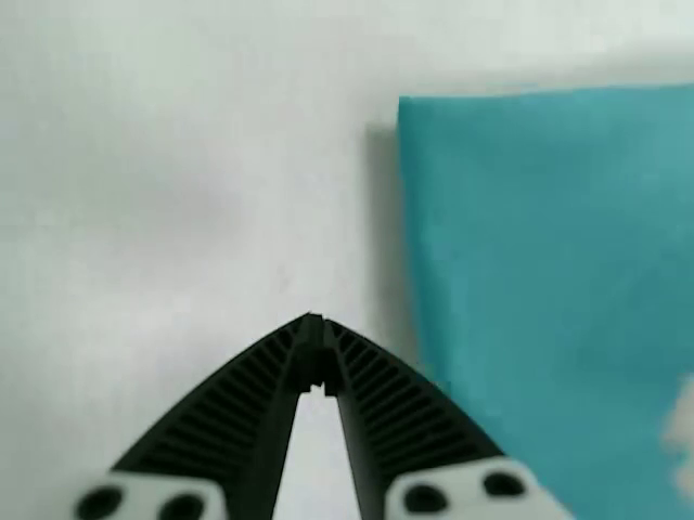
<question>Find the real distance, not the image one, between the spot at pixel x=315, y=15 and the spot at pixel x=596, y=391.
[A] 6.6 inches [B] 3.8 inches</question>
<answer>[A] 6.6 inches</answer>
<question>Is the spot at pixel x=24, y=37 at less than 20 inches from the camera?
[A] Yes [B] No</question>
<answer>[A] Yes</answer>
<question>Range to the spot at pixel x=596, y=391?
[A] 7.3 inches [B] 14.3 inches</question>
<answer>[A] 7.3 inches</answer>
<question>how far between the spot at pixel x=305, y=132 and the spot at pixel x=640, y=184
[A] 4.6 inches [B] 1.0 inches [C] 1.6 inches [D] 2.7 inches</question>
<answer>[A] 4.6 inches</answer>
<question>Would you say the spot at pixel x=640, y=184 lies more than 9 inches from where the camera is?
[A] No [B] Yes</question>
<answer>[A] No</answer>
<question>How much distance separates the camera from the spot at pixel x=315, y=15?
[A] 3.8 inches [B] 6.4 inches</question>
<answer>[B] 6.4 inches</answer>
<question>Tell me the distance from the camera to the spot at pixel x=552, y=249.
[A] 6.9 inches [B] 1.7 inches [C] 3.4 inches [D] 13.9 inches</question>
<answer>[A] 6.9 inches</answer>
